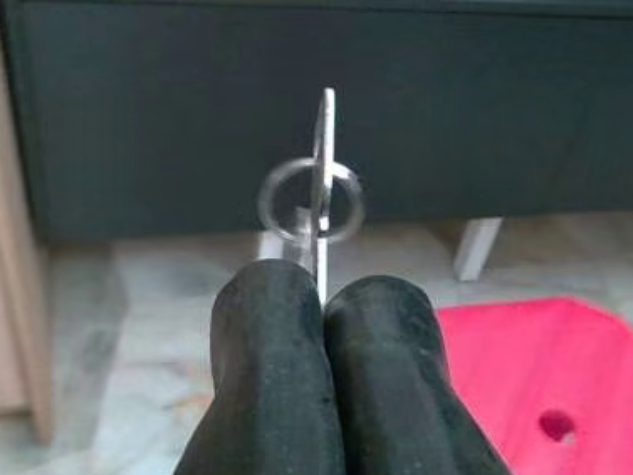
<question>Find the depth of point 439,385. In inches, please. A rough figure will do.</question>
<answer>3 inches.</answer>
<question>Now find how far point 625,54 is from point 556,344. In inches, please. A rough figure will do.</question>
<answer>23 inches.</answer>
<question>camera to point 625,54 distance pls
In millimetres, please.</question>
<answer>982 millimetres.</answer>
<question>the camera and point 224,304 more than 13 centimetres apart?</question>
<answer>No.</answer>
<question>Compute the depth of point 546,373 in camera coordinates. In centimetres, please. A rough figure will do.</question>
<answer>55 centimetres.</answer>
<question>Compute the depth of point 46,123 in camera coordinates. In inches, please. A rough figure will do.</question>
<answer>31 inches.</answer>
